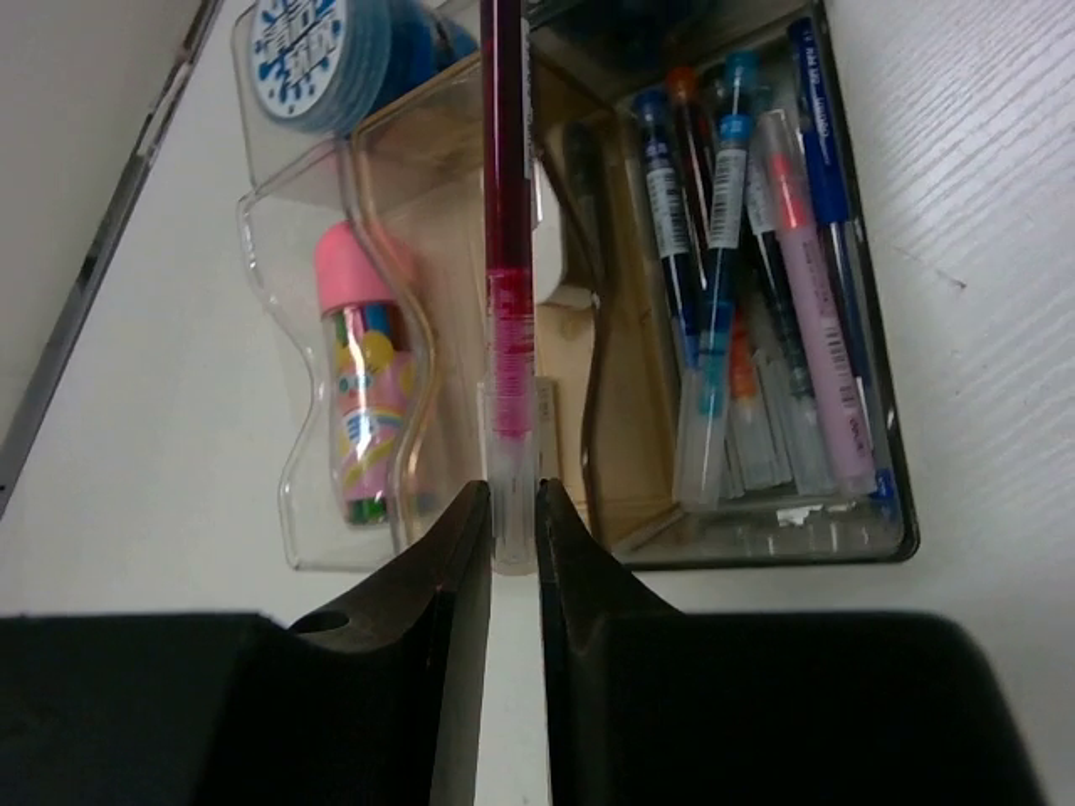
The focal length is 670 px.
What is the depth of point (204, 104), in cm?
41.5
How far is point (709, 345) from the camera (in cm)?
21.2
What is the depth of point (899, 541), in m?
0.196
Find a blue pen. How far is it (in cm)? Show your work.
Pixel: (650, 104)
Edges: (646, 90), (696, 365)
Span in the image = √((696 − 646)² + (365 − 90)²) = 280 px
True span ≈ 9.5 cm
Distance = focal length × true span / span in the image = 670 × 9.5 / 280 = 22.7 cm
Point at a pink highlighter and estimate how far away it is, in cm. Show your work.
Pixel: (842, 415)
Edges: (771, 111), (860, 494)
Span in the image = √((860 − 771)² + (494 − 111)²) = 393 px
True span ≈ 12.1 cm
Distance = focal length × true span / span in the image = 670 × 12.1 / 393 = 20.6 cm
